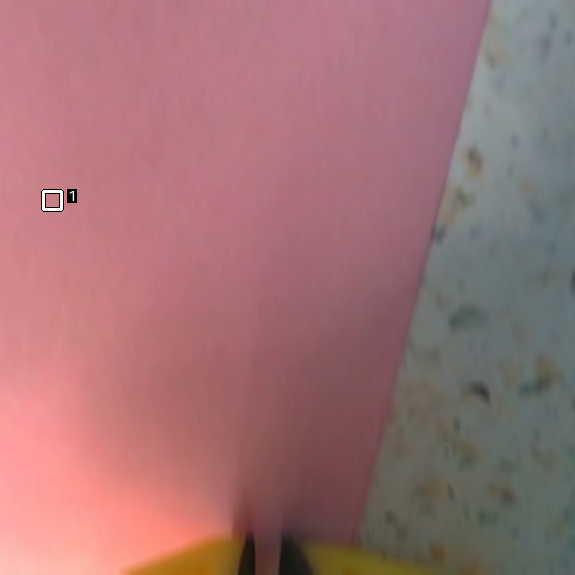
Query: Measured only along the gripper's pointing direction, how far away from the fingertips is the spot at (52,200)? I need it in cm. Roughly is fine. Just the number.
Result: 1
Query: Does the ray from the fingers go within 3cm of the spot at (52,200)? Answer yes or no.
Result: No
